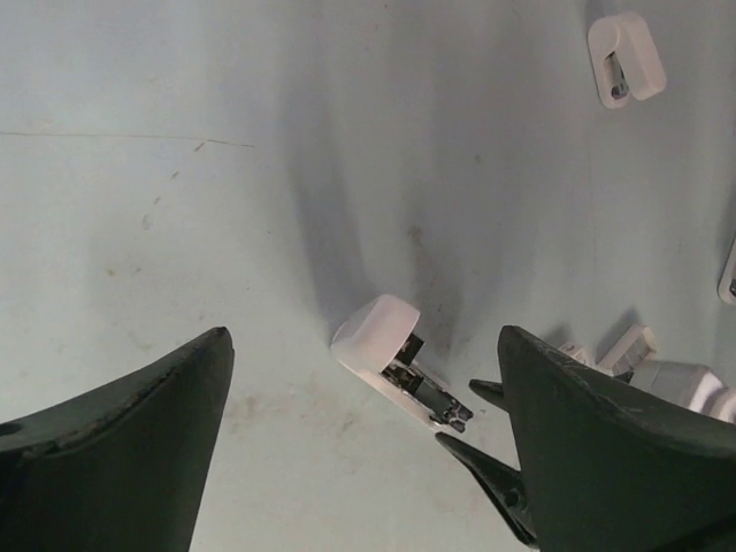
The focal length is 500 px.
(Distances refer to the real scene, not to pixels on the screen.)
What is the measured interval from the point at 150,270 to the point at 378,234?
0.130 m

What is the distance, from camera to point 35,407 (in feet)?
0.748

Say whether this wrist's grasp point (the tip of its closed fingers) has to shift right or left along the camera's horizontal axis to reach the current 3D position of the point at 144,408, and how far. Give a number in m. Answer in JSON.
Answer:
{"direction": "left", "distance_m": 0.040}

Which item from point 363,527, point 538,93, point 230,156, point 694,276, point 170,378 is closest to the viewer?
point 170,378

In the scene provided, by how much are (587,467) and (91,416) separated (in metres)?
0.086

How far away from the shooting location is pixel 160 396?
98 millimetres

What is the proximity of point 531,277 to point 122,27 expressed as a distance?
29.5cm

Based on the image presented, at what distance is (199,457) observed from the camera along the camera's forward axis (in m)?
0.120

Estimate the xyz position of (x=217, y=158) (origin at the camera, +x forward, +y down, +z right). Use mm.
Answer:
(257, -61, -78)

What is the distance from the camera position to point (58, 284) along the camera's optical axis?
0.229 meters

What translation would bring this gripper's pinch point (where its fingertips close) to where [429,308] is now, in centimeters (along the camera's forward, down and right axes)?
(17.4, 0.3, 4.1)

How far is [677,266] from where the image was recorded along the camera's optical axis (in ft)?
1.449

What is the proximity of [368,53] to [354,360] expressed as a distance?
7.03 inches

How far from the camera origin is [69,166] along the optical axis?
227 millimetres

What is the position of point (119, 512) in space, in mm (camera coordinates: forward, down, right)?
(82, 39, -41)

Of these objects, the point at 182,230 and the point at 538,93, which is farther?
the point at 538,93

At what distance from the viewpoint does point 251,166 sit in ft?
0.869

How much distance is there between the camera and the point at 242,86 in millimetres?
259

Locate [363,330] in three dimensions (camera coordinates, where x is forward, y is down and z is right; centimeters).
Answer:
(26.2, 2.9, -0.2)

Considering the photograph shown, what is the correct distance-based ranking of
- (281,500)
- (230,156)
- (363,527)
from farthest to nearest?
(363,527), (281,500), (230,156)

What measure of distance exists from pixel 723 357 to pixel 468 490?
0.324m

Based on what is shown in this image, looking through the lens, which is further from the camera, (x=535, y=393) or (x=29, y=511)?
(x=535, y=393)

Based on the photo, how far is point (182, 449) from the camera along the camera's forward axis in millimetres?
109

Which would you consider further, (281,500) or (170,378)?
(281,500)

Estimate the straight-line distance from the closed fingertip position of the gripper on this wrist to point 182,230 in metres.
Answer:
0.144

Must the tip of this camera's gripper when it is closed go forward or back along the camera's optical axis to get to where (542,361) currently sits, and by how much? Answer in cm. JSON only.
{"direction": "back", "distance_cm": 3.8}
